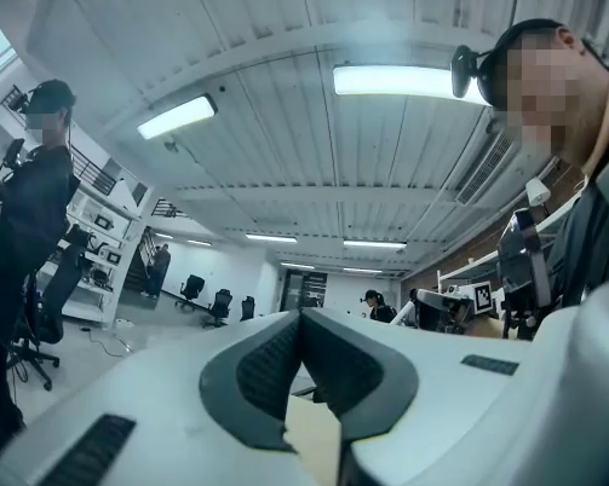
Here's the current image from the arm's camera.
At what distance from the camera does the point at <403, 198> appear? 7.6 feet
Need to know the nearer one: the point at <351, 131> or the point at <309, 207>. the point at <351, 131>
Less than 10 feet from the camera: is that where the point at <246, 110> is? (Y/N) Y
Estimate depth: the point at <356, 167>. 6.9 feet
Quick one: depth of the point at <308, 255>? 17.2 feet
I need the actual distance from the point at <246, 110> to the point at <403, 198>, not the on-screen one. 7.4 feet
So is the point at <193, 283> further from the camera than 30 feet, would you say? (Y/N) N
